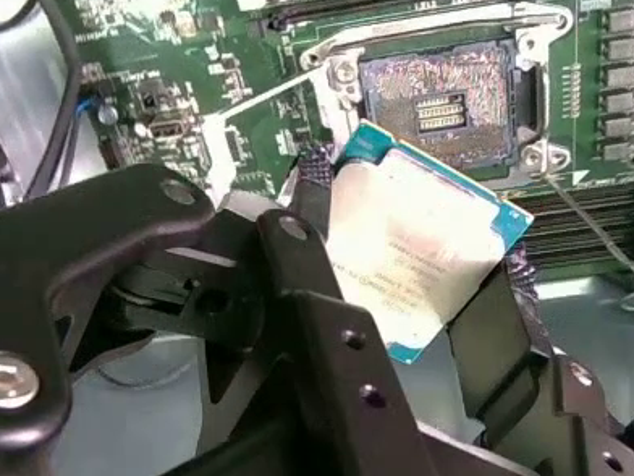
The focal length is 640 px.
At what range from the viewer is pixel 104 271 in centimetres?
8.7

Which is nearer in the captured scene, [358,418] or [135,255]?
[358,418]

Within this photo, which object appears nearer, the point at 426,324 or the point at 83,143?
the point at 426,324

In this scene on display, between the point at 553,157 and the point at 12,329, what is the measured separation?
241 millimetres

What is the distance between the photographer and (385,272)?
150 mm

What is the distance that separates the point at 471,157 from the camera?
0.871 ft

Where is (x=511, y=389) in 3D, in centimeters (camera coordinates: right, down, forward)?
(3.9, 3.0, 12.5)

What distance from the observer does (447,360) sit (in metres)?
0.272

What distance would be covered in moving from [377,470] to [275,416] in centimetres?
1.7

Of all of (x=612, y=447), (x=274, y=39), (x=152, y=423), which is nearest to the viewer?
(x=612, y=447)

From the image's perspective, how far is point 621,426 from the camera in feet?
0.369

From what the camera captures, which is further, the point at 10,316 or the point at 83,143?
the point at 83,143

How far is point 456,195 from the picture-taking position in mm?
139

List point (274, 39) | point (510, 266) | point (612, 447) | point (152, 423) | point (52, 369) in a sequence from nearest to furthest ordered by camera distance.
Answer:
point (52, 369)
point (612, 447)
point (510, 266)
point (274, 39)
point (152, 423)

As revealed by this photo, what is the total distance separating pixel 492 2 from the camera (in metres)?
0.236

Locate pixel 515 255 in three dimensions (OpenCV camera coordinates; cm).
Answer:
(4.7, 0.4, 14.9)

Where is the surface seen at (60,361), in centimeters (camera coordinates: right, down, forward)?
(-2.6, 1.3, 6.7)

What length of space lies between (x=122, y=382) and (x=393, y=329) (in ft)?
0.600

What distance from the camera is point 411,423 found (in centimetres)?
7.5

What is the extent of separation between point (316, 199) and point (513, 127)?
0.519ft

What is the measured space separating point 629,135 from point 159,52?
19.1 cm

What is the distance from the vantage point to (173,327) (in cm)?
10.5

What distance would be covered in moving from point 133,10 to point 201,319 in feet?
0.599
